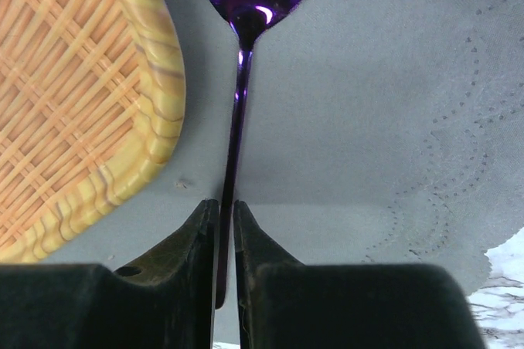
Q1. How far left or right of the fingertips is the wicker plate at (48, 80)? Say it as you would aloud.
A1. sixty-two millimetres left

Q2. Please say if the spoon at (255, 1) is on the left or right of the tool.
A2. right

Q3. The spoon at (255, 1): how far in front of the fingers, along the direction the hand points? Say it as you would aloud.
A3. twenty-five millimetres

Q4. In gripper-forward terms, how far away is the wicker plate at (48, 80) from the tips? Say it as you would aloud.
A4. nineteen millimetres

